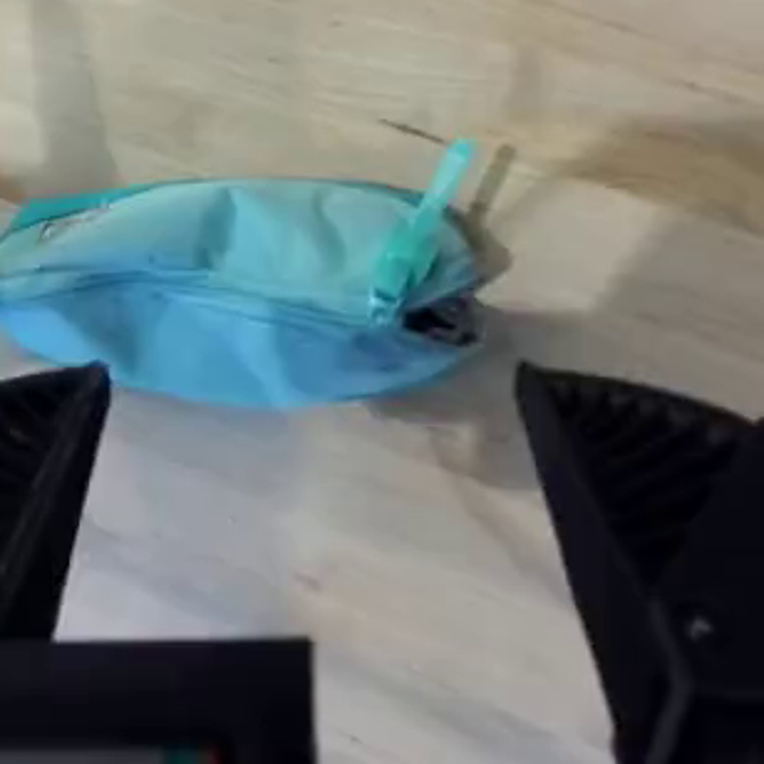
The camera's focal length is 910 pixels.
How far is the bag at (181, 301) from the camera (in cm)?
35.8
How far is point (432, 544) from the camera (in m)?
0.41
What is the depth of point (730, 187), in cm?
35.8
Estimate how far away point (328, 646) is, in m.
0.43
